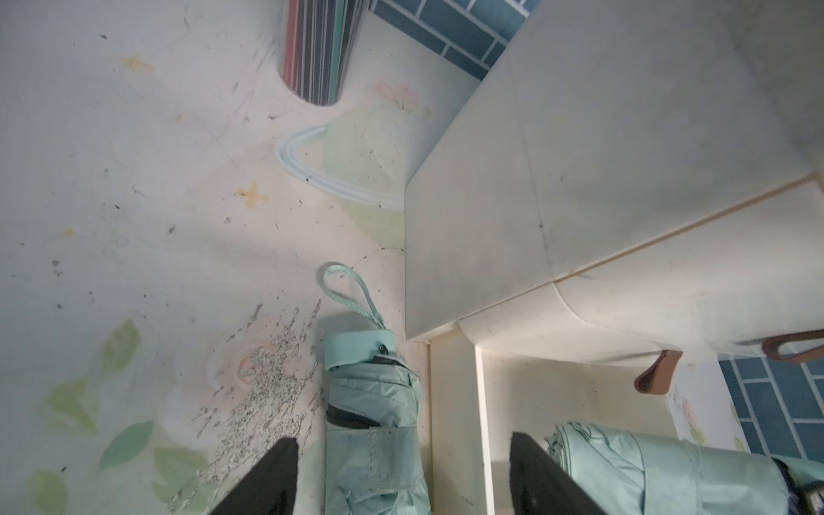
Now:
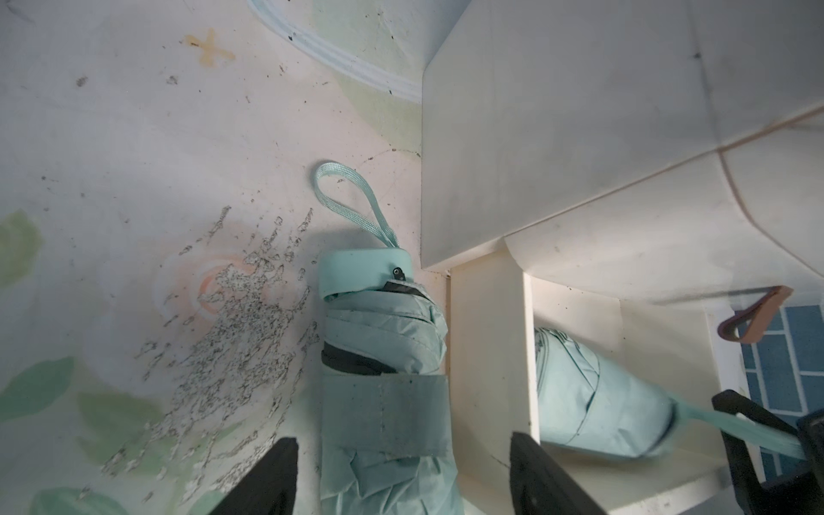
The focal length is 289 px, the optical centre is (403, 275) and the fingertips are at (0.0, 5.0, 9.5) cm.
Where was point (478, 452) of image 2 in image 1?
[451, 493]
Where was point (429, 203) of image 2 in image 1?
[410, 288]
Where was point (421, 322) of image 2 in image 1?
[400, 386]
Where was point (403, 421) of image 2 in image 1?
[385, 464]
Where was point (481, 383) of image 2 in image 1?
[452, 435]
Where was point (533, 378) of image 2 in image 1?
[485, 428]
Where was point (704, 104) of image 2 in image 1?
[545, 254]
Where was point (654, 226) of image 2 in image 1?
[538, 320]
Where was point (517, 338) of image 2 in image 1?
[473, 397]
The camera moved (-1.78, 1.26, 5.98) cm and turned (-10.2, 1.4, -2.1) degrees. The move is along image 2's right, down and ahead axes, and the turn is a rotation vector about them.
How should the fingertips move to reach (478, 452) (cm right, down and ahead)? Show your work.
In image 1: (451, 493)
Lens distortion: small
Without the rotation = (451, 493) rotated by (10.2, -1.4, 2.1) degrees = (433, 422)
Disparity in x = 433 − 478 = -45 px
Pixels from centre = 433 − 403 = 30 px
Depth = (focal length × move right − pixels from centre × move ahead) ÷ disparity = (289 × (-1.78) − 30 × 5.98) ÷ (-45) = (-514.42 − 179.4) ÷ (-45) = -693.82 ÷ (-45) = 15.4 cm
Right of the camera ≈ 4.1 cm
Down from the camera ≈ 8.8 cm
Offset = (right, down, depth) − fingertips = (4.1, 8.8, 15.4) − (0.0, 5.0, 9.5) = (4.1, 3.8, 5.9) cm
Between the fingers? no
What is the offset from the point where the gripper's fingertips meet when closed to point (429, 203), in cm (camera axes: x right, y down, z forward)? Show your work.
In image 1: (410, 288)
Lens distortion: small, but non-square pixels can throw off triangulation
Depth by eye ≈ 21.0 cm
Right of the camera ≈ 2.0 cm
Down from the camera ≈ -4.9 cm
Offset = (right, down, depth) − fingertips = (2.0, -4.9, 21.0) − (0.0, 5.0, 9.5) = (2.0, -9.9, 11.5) cm
Between the fingers? no
